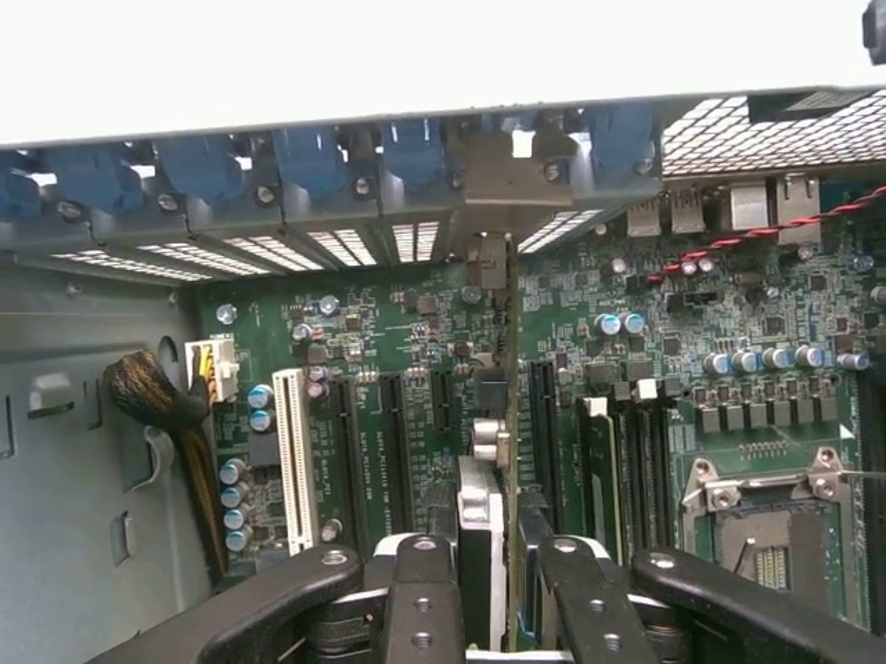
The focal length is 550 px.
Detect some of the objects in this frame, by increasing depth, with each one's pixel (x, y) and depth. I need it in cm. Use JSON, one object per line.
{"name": "blue plastic clip", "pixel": [100, 177], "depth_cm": 10.1}
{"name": "blue plastic clip", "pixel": [205, 168], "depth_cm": 10.1}
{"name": "blue plastic clip", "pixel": [312, 159], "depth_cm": 10.2}
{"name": "blue plastic clip", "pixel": [413, 150], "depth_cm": 10.4}
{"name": "blue plastic clip", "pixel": [620, 133], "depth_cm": 10.4}
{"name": "black cable bundle", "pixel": [137, 383], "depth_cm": 15.5}
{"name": "white PCI slot", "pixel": [295, 450], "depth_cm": 21.3}
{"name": "black PCIe slot", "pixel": [342, 400], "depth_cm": 21.6}
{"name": "silver capacitor", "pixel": [231, 497], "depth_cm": 21.8}
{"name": "silver capacitor", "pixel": [237, 541], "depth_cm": 21.8}
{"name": "silver capacitor", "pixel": [233, 471], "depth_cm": 21.8}
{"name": "black PCIe slot", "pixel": [440, 381], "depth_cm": 22.0}
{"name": "black PCIe slot", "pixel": [541, 378], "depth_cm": 22.0}
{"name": "black PCIe slot", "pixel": [396, 441], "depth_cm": 22.2}
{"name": "silver capacitor", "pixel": [715, 363], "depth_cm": 22.4}
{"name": "silver capacitor", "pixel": [773, 358], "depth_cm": 22.6}
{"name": "silver capacitor", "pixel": [805, 356], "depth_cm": 22.7}
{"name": "silver capacitor", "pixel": [850, 361], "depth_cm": 23.1}
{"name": "green motherboard", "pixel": [706, 407], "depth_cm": 23.1}

